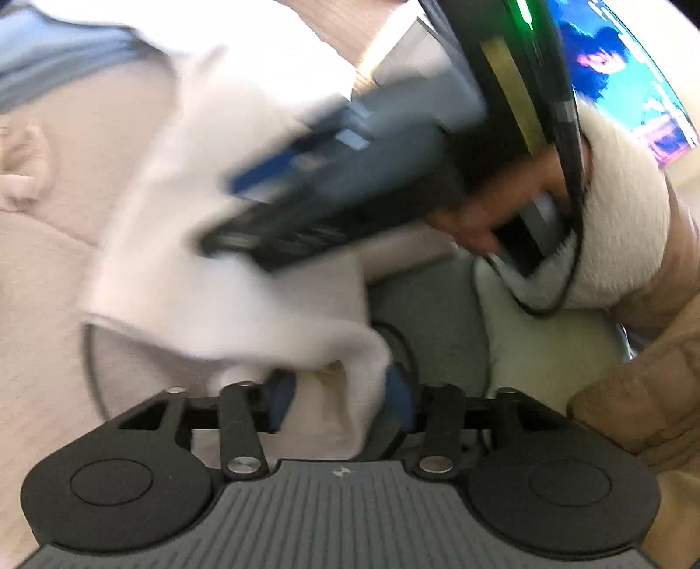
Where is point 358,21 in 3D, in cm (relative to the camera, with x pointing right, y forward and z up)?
(12.4, 160.4, 177.7)

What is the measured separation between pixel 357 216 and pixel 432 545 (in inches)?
3.96

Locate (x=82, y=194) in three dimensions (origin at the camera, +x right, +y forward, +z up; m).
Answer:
(-0.185, 0.173, 0.070)

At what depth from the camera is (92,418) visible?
149 mm

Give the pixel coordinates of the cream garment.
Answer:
[333,394]

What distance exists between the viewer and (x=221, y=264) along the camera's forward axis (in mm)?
149

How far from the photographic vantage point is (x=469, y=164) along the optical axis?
0.116m

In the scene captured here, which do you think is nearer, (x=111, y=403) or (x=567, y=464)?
(x=567, y=464)

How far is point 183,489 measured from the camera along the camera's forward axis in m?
0.050

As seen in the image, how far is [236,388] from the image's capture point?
94 mm

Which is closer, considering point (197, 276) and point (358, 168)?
point (358, 168)

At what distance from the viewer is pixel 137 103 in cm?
20.8

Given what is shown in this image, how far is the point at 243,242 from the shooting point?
12.7 centimetres

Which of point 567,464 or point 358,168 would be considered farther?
point 358,168

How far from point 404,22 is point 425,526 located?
318.7 centimetres

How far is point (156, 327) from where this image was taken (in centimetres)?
14.5

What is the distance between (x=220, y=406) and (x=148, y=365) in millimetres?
125

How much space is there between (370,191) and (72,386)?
20.4cm
